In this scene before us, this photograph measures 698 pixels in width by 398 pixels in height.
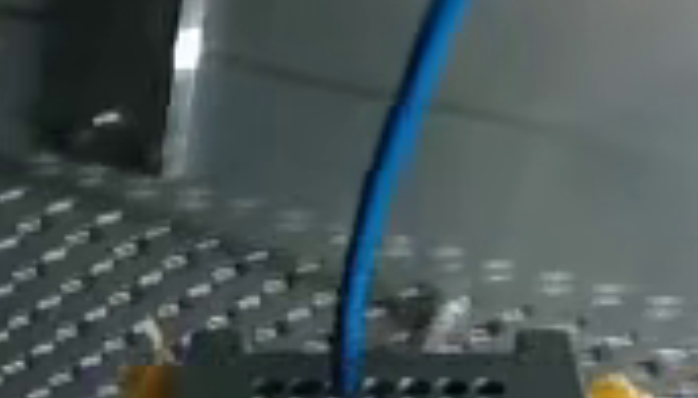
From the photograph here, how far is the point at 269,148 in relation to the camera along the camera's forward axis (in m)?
0.456

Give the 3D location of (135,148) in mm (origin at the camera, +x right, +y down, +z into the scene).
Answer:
(-80, -19, 459)

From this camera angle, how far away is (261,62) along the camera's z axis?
450 millimetres

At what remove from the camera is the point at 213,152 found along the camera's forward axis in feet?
1.510

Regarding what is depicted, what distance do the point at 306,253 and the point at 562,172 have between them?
10.1cm

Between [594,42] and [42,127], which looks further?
[42,127]

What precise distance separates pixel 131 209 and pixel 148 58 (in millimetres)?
59

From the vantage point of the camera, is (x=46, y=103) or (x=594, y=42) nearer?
(x=594, y=42)

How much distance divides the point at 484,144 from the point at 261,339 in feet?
0.382

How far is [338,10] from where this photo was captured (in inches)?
17.34

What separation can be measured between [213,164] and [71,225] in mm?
64

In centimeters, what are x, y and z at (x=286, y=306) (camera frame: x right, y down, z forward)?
(-2.4, 4.1, 46.8)

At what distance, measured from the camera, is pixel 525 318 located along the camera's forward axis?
453mm

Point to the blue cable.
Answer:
(452, 22)

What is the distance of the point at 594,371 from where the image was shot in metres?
0.452

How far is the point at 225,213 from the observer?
1.524ft

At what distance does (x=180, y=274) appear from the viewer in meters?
0.473
